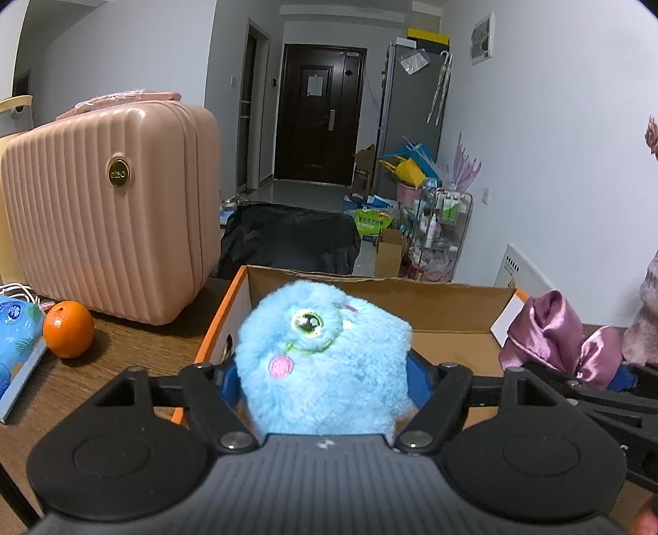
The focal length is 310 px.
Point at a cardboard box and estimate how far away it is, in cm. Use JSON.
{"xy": [391, 244], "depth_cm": 194.1}
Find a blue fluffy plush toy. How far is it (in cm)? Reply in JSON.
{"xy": [320, 359], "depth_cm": 11.6}
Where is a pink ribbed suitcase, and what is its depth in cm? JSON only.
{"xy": [113, 194], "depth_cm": 22.2}
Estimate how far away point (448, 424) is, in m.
0.066
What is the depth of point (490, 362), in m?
0.313
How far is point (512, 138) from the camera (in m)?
1.198
